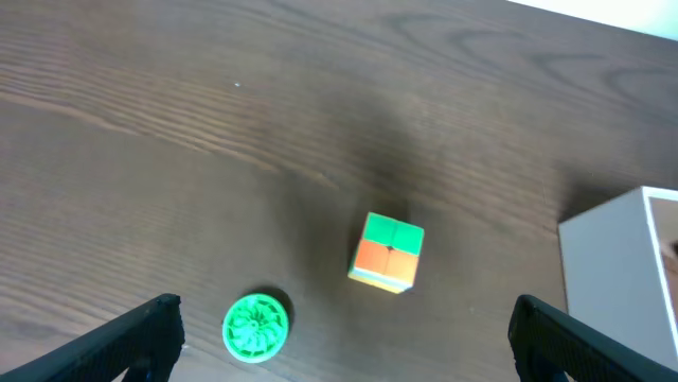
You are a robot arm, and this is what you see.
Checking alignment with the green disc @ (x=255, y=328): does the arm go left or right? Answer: left
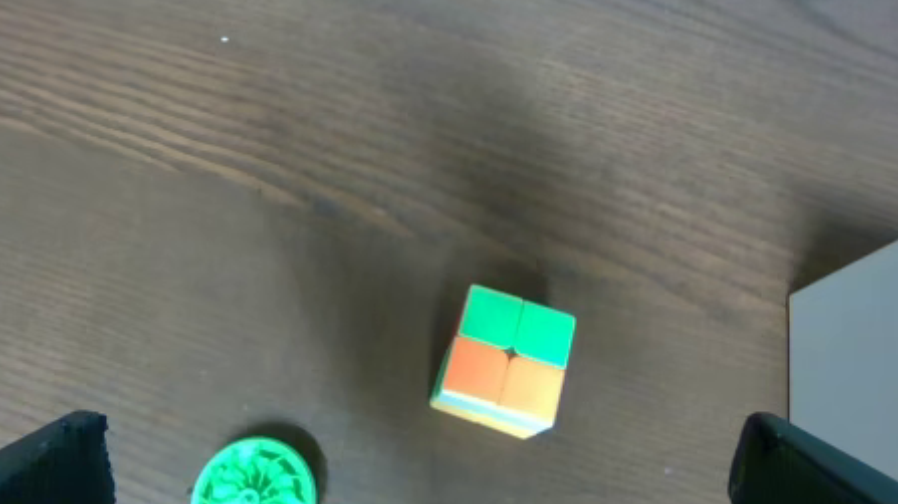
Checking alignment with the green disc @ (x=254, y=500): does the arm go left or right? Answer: left
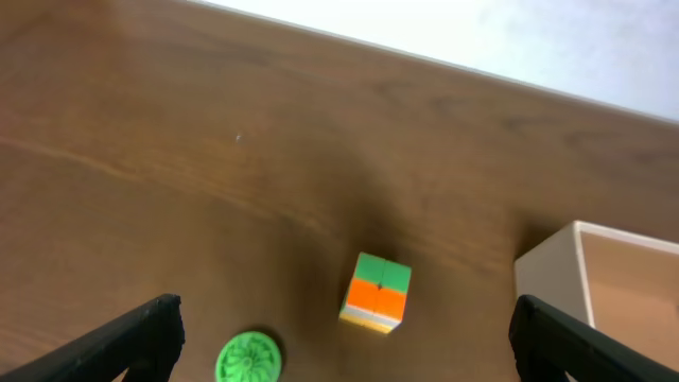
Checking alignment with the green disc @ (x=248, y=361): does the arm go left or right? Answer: left
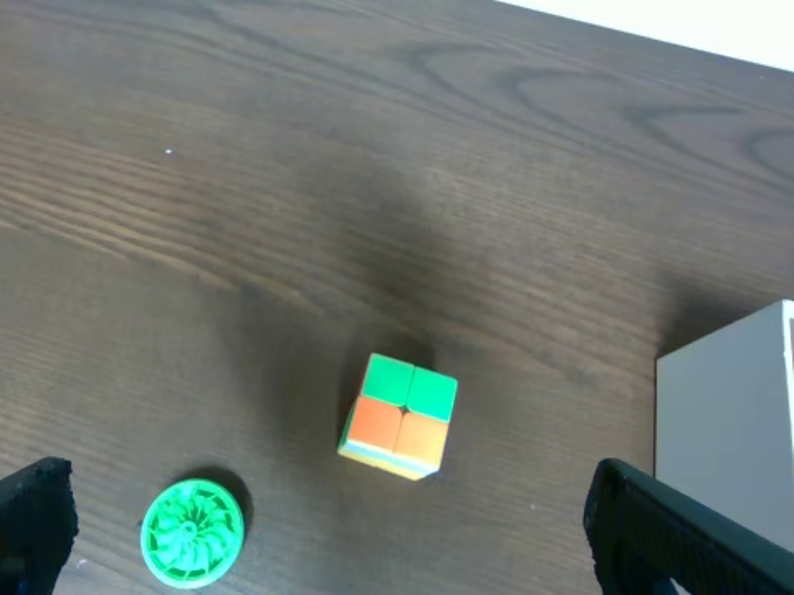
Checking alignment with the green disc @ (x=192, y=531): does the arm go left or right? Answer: left
